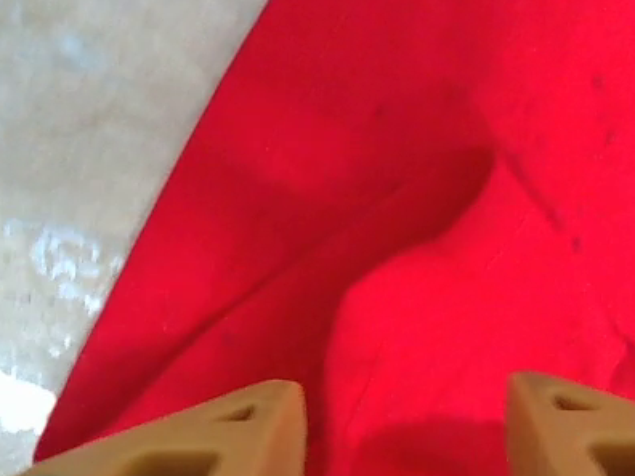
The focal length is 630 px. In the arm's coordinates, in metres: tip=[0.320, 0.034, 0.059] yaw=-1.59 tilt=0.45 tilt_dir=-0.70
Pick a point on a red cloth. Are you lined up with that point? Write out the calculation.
Red cloth: pixel (563, 106)
Spot straight below the gripper: (345, 319)
Error right in the picture ≈ 0.051 m
Error up in the picture ≈ 0.044 m
Picture right, in the arm's axes = (cos(yaw), sin(yaw)) = (cos(-1.59), sin(-1.59)) = (-0.019, -1.000)
Picture up, in the arm's axes = (-sin(yaw), cos(yaw)) = (1.000, -0.019)
Move = error right * picture right + error up * picture up = 0.051 * (-0.019, -1.000) + 0.044 * (1.000, -0.019) = (0.043, -0.052) m
New position = tip + move = (0.320, 0.034) + (0.043, -0.052) = (0.363, -0.018) m
Length of the move = sqrt(0.043^2 + (-0.052)^2) = 0.067 m
Lined up (within 0.02 m)? 0.067 >= 0.02, so no
